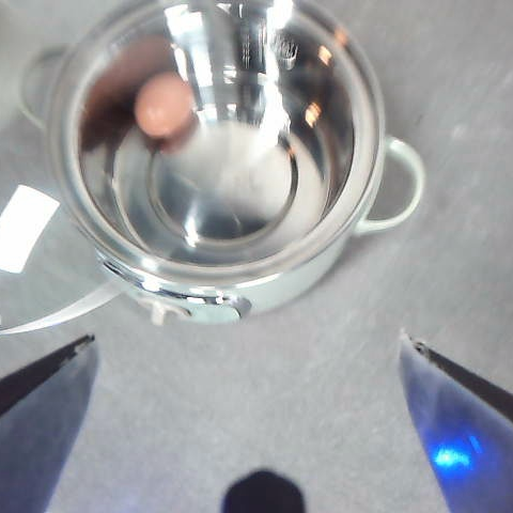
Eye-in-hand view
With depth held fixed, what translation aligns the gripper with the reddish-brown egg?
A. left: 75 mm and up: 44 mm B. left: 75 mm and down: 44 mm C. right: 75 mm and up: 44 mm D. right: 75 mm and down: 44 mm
A. left: 75 mm and up: 44 mm

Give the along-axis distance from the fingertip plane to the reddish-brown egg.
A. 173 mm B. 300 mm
B. 300 mm

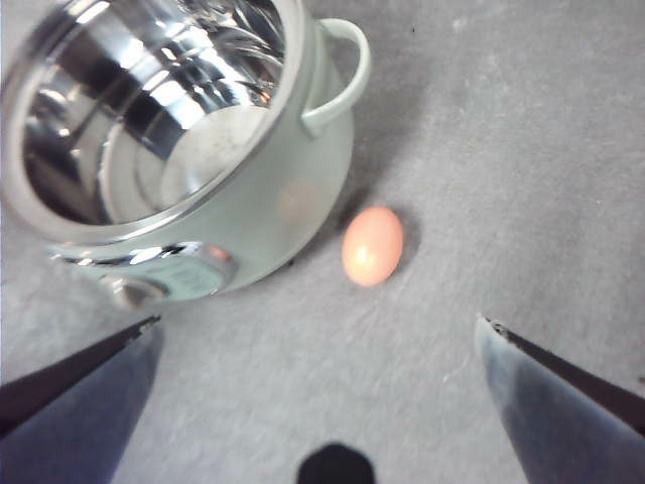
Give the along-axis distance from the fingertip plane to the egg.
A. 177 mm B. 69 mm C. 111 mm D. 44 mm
A. 177 mm

